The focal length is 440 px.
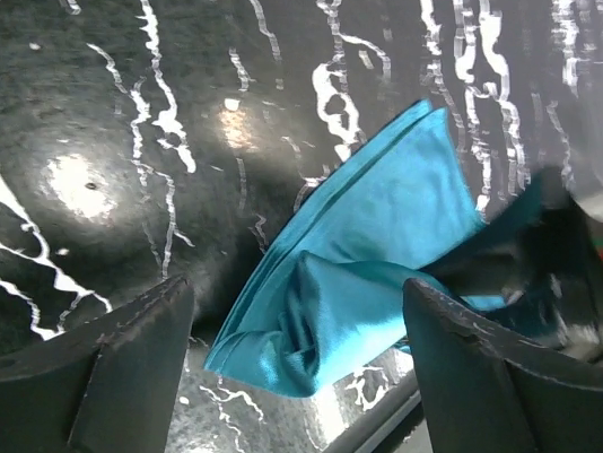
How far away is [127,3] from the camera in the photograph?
0.545ft

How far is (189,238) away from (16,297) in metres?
0.066

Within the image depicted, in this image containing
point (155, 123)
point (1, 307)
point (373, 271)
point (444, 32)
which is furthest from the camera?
point (444, 32)

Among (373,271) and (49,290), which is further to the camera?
(373,271)

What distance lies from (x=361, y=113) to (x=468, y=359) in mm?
178

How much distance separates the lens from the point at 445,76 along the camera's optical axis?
0.959 ft

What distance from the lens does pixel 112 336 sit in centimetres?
9.1

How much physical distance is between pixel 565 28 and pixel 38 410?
0.485 metres

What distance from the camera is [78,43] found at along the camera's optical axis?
157mm

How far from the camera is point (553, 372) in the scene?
0.073 metres

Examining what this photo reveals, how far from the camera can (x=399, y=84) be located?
0.264 metres

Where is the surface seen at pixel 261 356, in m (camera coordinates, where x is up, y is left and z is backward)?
(-0.051, 0.016, -0.171)

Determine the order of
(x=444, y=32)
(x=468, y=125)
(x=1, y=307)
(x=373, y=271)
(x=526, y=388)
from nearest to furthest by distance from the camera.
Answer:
1. (x=526, y=388)
2. (x=1, y=307)
3. (x=373, y=271)
4. (x=444, y=32)
5. (x=468, y=125)

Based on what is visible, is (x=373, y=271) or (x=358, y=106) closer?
(x=373, y=271)

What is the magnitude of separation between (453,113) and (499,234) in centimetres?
12.9

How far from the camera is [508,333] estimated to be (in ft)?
0.319

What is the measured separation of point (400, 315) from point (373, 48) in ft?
0.495

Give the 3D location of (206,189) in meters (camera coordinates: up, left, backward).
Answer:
(0.016, 0.041, -0.192)

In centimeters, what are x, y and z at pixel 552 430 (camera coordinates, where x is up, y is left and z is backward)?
(-3.0, -3.7, -6.3)

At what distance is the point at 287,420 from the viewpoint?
23.2cm

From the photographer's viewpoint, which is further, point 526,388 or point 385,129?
point 385,129

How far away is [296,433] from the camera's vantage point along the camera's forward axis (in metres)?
0.237

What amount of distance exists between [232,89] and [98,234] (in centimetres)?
8.4
